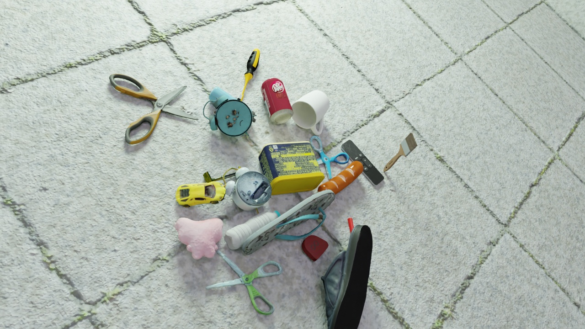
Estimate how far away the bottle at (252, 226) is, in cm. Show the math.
Edges: (226, 243), (280, 214)
Actual span across the view ≈ 13.2 cm
Span in pixels = √((280 - 226)² + (243 - 214)²) = 61 px
Focal length ≈ 420 px
Distance = focal length × actual span / span in pixels = 420 × 13.2 / 61 = 90.9 cm
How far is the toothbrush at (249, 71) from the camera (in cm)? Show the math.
Edges: (255, 48), (243, 98)
Actual span across the view ≈ 14.1 cm
Span in pixels = √((255 - 243)² + (98 - 48)²) = 51 px
Distance = focal length × actual span / span in pixels = 420 × 14.1 / 51 = 116.1 cm
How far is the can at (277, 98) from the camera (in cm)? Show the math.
Edges: (268, 78), (284, 123)
Actual span across the view ≈ 12.4 cm
Span in pixels = √((284 - 268)² + (123 - 78)²) = 48 px
Distance = focal length × actual span / span in pixels = 420 × 12.4 / 48 = 108.5 cm
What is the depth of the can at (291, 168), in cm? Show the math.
Edges: (262, 172), (323, 173)
Actual span across the view ≈ 14.8 cm
Span in pixels = √((323 - 262)² + (173 - 172)²) = 61 px
Distance = focal length × actual span / span in pixels = 420 × 14.8 / 61 = 101.9 cm
